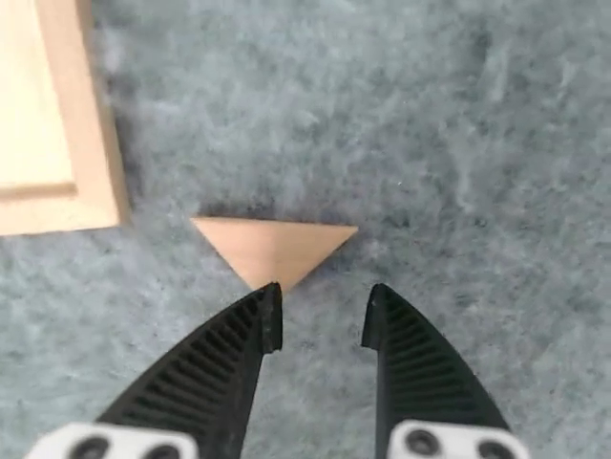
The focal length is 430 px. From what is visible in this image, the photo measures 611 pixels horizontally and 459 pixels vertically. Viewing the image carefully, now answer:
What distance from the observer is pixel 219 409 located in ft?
0.28

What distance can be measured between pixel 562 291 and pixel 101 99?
15.1 cm

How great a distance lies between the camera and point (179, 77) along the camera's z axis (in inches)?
4.83

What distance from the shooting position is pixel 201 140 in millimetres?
127

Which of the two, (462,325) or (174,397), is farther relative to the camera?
(462,325)

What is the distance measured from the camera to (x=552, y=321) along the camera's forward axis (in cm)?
14.4

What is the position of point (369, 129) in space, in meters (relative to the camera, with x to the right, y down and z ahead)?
(0.020, -0.028, 0.127)

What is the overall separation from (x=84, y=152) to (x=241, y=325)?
0.06m

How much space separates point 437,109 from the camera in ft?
0.41

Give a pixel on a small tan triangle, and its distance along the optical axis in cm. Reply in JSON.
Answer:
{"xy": [275, 247], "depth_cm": 12.6}

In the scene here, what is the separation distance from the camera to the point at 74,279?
0.14m

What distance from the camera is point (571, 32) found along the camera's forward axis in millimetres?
121

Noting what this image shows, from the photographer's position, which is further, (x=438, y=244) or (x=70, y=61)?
(x=438, y=244)

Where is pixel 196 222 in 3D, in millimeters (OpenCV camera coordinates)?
(-31, -1, 126)

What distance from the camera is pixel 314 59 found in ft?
0.40

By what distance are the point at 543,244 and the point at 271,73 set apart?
0.324 feet

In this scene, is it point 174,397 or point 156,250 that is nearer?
point 174,397

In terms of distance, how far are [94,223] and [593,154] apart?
0.483ft
